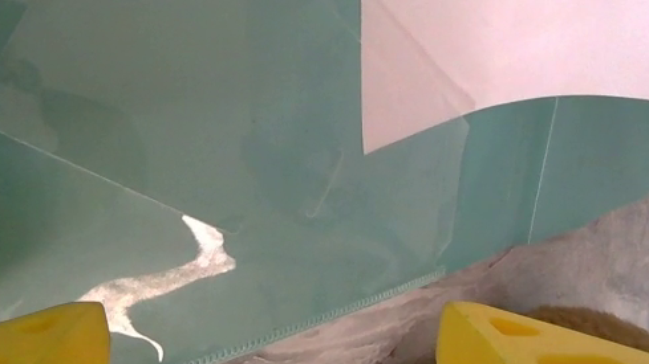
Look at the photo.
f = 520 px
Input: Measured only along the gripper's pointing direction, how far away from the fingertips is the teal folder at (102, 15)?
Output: 37 millimeters
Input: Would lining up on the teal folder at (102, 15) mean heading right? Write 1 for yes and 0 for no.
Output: 0
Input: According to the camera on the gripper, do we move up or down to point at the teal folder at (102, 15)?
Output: Up
